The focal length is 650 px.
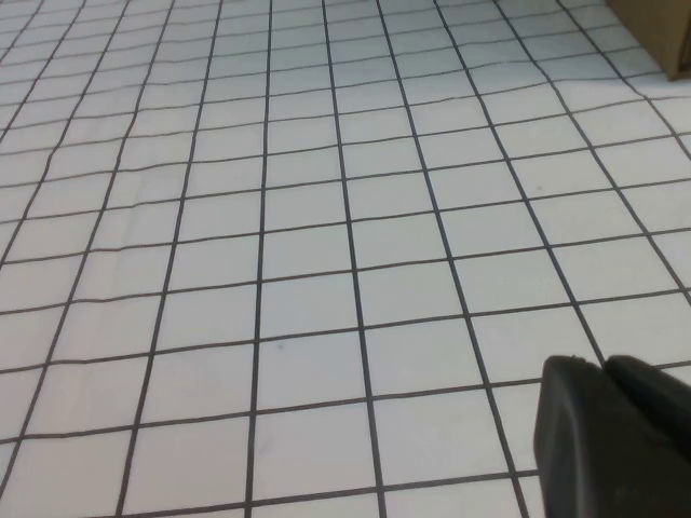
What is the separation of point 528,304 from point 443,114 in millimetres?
169

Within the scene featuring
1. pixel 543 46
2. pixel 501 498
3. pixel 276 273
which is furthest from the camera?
pixel 543 46

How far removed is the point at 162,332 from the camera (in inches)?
11.87

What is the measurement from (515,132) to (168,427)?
0.833ft

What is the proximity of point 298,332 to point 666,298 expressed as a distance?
15.7 cm

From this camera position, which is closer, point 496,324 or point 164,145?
point 496,324

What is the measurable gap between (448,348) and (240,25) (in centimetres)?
39.5

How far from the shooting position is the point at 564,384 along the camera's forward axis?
0.346ft

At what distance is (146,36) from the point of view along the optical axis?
0.566 metres

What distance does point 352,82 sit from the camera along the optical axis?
0.458 m

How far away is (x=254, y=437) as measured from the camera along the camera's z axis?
0.833 ft

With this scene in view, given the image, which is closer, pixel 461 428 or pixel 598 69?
pixel 461 428

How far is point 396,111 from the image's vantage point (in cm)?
42.1

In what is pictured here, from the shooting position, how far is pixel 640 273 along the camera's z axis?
0.292 m

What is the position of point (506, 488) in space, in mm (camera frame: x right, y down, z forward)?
(55, 76, 226)

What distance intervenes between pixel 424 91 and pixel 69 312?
25.9cm

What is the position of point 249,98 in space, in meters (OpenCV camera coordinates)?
(-0.068, -0.116, 0.459)

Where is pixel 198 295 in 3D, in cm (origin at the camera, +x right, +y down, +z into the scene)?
(-7.2, 1.4, 31.7)

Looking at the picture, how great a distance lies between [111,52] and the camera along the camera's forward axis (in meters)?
0.549

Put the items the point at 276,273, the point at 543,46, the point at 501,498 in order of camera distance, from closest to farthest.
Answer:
1. the point at 501,498
2. the point at 276,273
3. the point at 543,46

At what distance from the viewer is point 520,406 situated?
0.818ft

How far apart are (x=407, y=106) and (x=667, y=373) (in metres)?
0.241

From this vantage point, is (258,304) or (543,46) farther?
(543,46)
